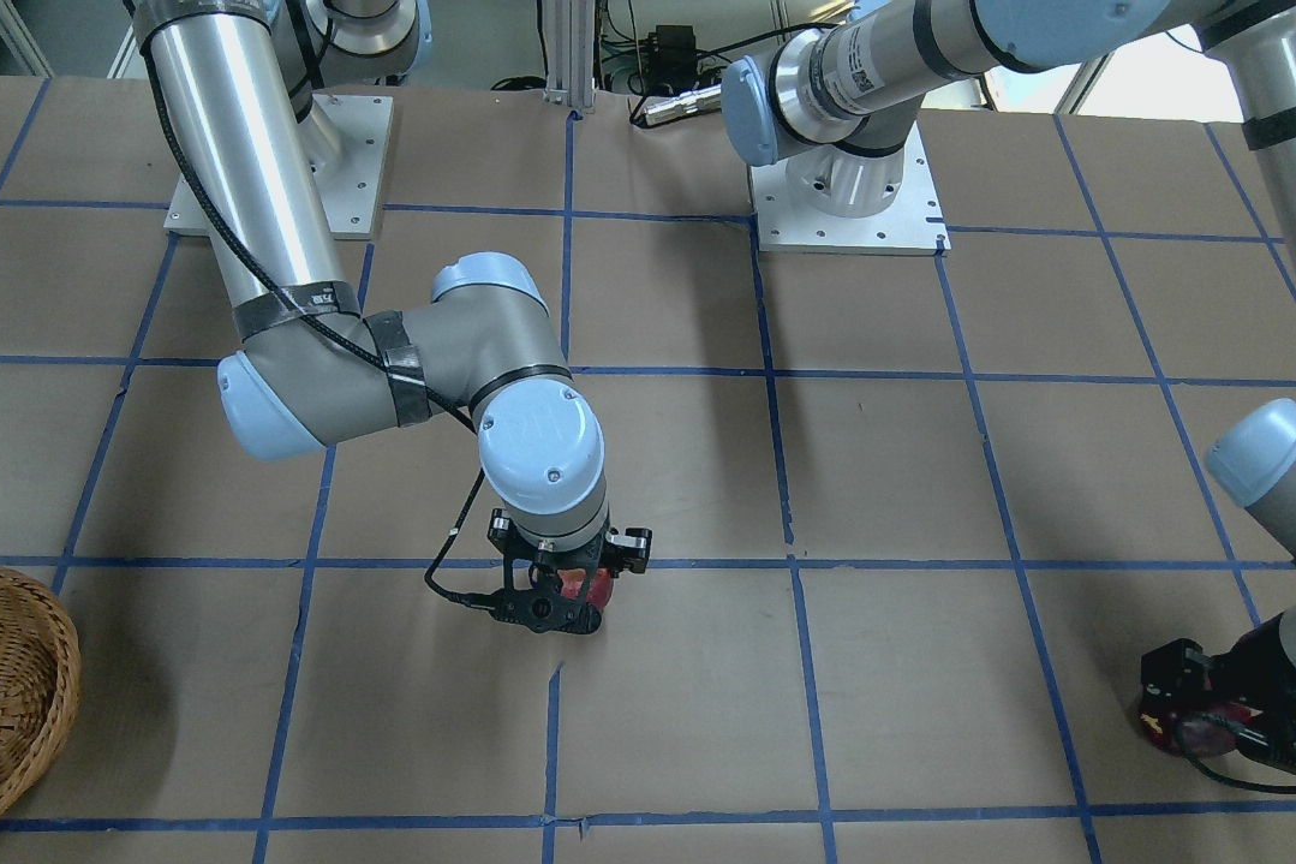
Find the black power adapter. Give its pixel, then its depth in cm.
(670, 55), 223.6 cm
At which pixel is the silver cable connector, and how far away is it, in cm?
(680, 106), 117.1 cm
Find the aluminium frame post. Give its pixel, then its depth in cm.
(569, 23), 108.9 cm
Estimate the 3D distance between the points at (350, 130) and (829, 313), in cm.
68.1
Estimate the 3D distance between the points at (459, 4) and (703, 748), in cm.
224.6
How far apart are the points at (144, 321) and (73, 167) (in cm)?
28.6
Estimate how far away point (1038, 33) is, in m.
0.566
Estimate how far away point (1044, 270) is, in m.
1.087
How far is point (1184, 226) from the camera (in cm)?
114.2
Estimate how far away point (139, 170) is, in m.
1.096
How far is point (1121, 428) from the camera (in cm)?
96.5
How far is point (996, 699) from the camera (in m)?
0.804
